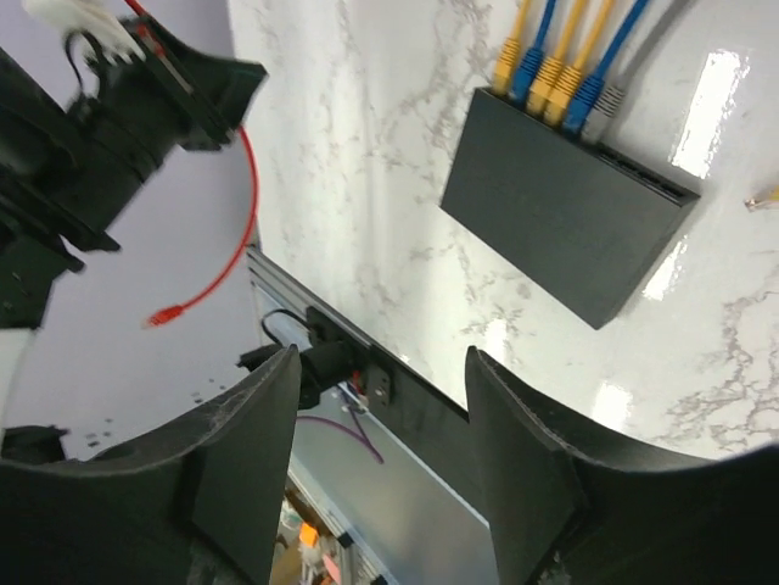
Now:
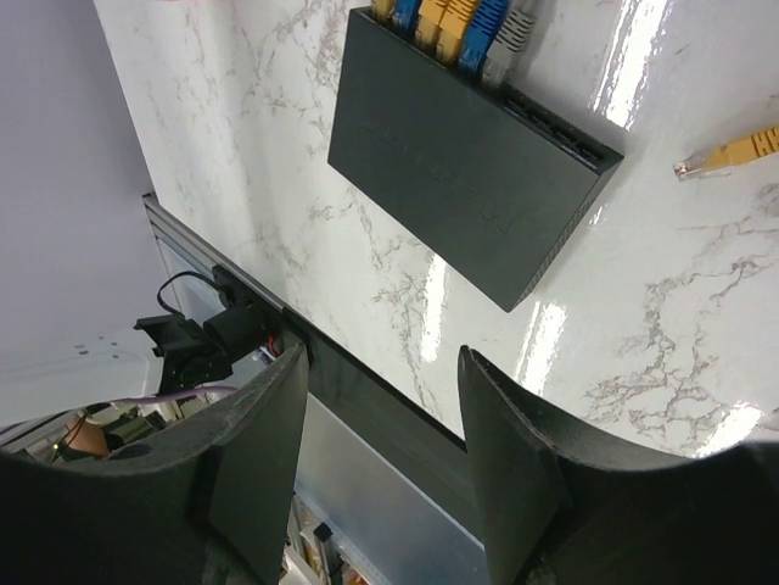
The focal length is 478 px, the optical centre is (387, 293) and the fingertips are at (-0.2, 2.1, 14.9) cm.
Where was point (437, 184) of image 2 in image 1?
[538, 221]
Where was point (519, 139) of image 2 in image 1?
[611, 182]
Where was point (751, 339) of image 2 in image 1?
out of view
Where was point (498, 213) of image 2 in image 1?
[592, 243]
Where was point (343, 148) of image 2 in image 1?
[456, 194]
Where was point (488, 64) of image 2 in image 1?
[587, 126]
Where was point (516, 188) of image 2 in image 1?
[608, 221]
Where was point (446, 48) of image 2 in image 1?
[552, 114]
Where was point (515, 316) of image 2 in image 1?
[602, 337]
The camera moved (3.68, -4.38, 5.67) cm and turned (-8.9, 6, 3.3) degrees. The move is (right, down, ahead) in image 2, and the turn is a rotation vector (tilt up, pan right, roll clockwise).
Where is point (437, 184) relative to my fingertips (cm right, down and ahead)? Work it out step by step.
In image 1: (538, 221)
Lens distortion: small
With the camera's turn undone = (538, 221) rotated by (8.9, -6, -3.3) degrees = (482, 138)
Parallax in y = 138 − 184 = -46 px
Pixels from centre = 138 − 293 = -155 px
Depth = (focal length × move down − pixels from centre × move ahead) / parallax = (478 × (-4.38) − (-155) × 5.67) / (-46) = (-2093.64 − (-878.85)) / (-46) = -1214.79 / (-46) = 26.4 cm
Right of the camera = (x − centre x) × depth / focal length = (437 − 387) × 26.4 / 478 = 2.8 cm
Down from the camera = (y − centre y) × depth / focal length = (184 − 293) × 26.4 / 478 = -6.0 cm
Offset = (right, down, depth) − fingertips = (2.8, -6.0, 26.4) − (-0.2, 2.1, 14.9) = (3.0, -8.1, 11.5) cm
Is that point where the fingertips would close? no
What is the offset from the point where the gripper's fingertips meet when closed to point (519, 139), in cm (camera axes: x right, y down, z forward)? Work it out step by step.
In image 1: (611, 182)
Lens distortion: small
With the camera's turn undone = (611, 182) rotated by (8.9, -6, -3.3) degrees = (553, 95)
Parallax in y = 95 − 139 = -44 px
Pixels from centre = 95 − 293 = -198 px
Depth = (focal length × move down − pixels from centre × move ahead) / parallax = (478 × (-4.38) − (-198) × 5.67) / (-44) = (-2093.64 − (-1122.66)) / (-44) = -970.98 / (-44) = 22.1 cm
Right of the camera = (x − centre x) × depth / focal length = (519 − 387) × 22.1 / 478 = 6.1 cm
Down from the camera = (y − centre y) × depth / focal length = (139 − 293) × 22.1 / 478 = -7.1 cm
Offset = (right, down, depth) − fingertips = (6.1, -7.1, 22.1) − (-0.2, 2.1, 14.9) = (6.3, -9.2, 7.2) cm
Is that point where the fingertips would close? no
